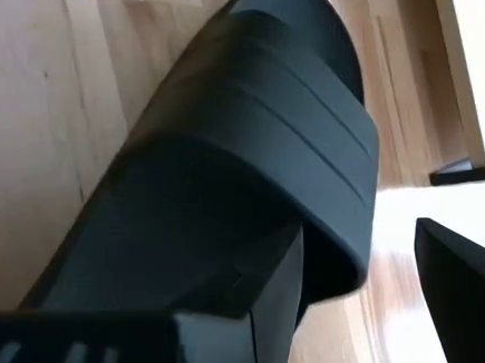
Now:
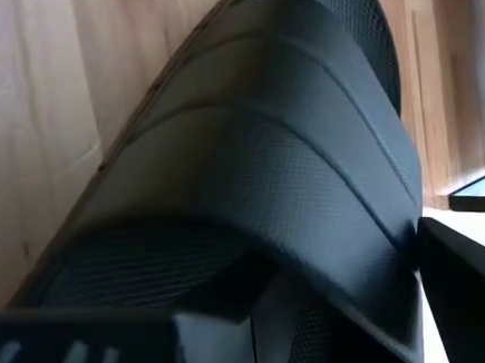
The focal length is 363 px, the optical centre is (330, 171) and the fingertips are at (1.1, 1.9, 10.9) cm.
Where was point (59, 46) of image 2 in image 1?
[98, 63]
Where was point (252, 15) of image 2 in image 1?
[227, 24]
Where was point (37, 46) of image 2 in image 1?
[84, 64]
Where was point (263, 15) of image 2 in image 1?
[234, 23]
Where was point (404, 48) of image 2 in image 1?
[371, 46]
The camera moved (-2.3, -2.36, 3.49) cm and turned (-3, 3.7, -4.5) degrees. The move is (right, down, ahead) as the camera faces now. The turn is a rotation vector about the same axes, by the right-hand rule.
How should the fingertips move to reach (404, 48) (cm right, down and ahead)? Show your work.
In image 1: (371, 46)
Lens distortion: small
With the camera's turn undone = (371, 46) rotated by (3, -3.7, 4.5) degrees = (359, 28)
Shift in x = 359 - 404 = -45 px
Pixels from centre = 359 - 330 = 29 px
Depth = (focal length * move right - pixels from centre * move ahead) / shift = (363 * (-2.3) - 29 * 3.49) / (-45) = (-834.9 - 101.21) / (-45) = -936.11 / (-45) = 20.8 cm
Right of the camera = (x - centre x) * depth / focal length = (404 - 330) * 20.8 / 363 = 4.2 cm
Down from the camera = (y - centre y) * depth / focal length = (48 - 171) * 20.8 / 363 = -7.0 cm
Offset = (right, down, depth) - fingertips = (4.2, -7.0, 20.8) - (1.1, 1.9, 10.9) = (3.1, -8.9, 9.9) cm
Is that point where the fingertips would close? no
